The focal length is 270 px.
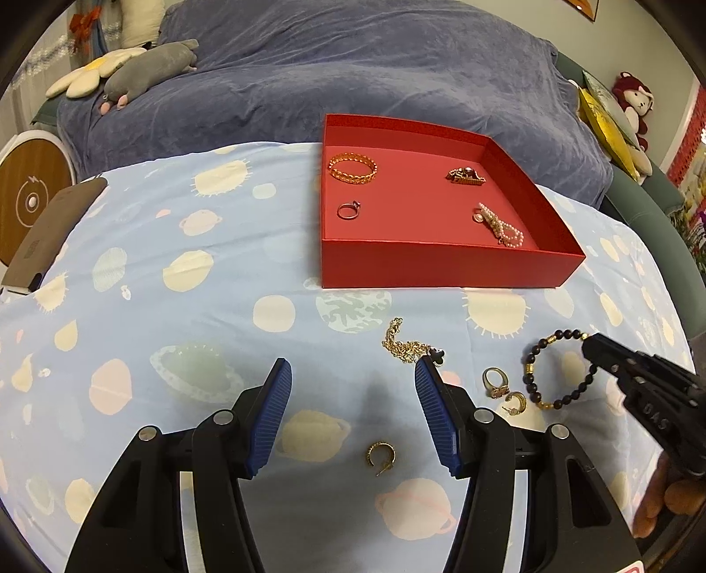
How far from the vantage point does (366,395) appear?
0.159m

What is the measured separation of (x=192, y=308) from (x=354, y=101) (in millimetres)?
692

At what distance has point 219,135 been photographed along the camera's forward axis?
622mm

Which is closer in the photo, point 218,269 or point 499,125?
point 218,269

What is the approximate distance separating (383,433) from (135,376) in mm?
171

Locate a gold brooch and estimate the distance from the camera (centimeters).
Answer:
(466, 176), 30.2 centimeters

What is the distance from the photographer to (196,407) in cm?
13.8

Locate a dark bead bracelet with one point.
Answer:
[558, 368]

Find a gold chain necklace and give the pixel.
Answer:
(408,346)

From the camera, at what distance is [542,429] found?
15.0 centimetres

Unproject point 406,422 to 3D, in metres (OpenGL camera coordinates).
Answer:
(0.031, -0.077, -0.152)

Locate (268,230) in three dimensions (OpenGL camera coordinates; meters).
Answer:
(-0.074, 0.057, -0.225)

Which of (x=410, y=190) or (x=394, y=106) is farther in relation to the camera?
(x=394, y=106)

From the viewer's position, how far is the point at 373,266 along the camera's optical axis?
18.2 centimetres

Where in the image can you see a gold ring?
(494,381)

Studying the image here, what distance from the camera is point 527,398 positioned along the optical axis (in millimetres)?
165

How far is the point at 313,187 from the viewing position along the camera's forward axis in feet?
0.876

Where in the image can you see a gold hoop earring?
(381, 456)

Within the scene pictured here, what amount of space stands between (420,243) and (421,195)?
0.471 ft

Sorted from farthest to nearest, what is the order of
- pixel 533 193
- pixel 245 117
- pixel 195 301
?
pixel 245 117 → pixel 533 193 → pixel 195 301

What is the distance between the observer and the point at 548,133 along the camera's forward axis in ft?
2.153

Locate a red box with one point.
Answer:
(441, 267)

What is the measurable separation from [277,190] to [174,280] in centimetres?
13.9
